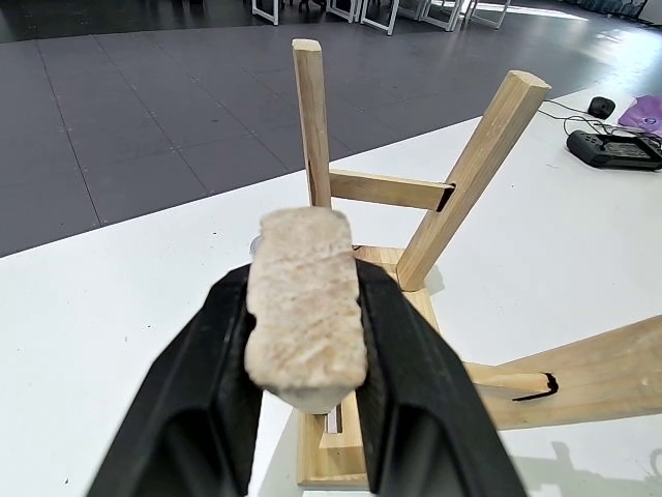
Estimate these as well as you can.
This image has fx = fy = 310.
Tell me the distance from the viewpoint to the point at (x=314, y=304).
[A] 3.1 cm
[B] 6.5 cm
B
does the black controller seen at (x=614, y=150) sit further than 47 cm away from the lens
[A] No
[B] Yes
B
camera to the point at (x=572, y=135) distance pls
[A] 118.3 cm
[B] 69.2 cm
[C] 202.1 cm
B
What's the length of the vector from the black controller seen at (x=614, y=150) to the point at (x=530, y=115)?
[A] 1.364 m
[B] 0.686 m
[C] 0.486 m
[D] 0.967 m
B
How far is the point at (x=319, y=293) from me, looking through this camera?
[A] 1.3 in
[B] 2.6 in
B
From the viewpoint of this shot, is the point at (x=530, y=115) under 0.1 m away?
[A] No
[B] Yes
A
